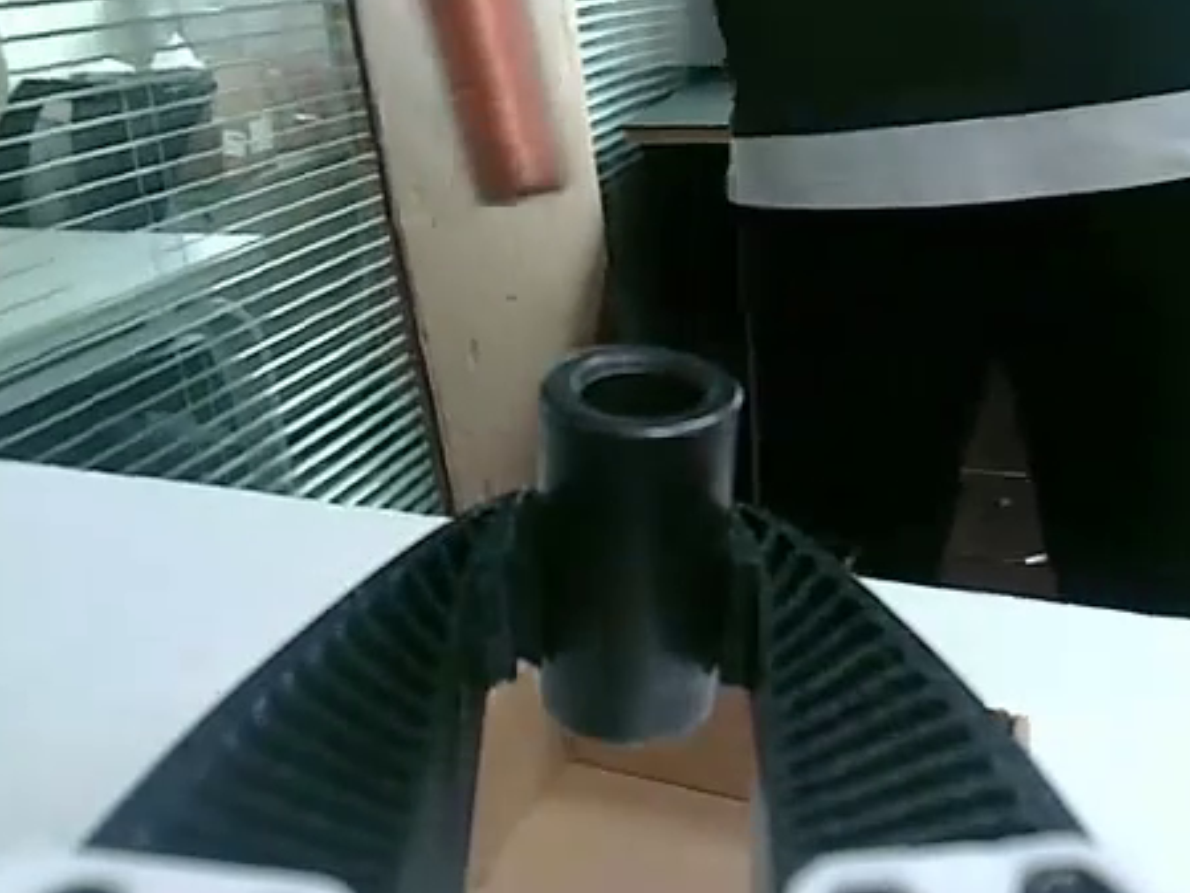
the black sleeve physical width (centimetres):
2.1
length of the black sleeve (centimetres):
4.5
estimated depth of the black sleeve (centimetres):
12.4
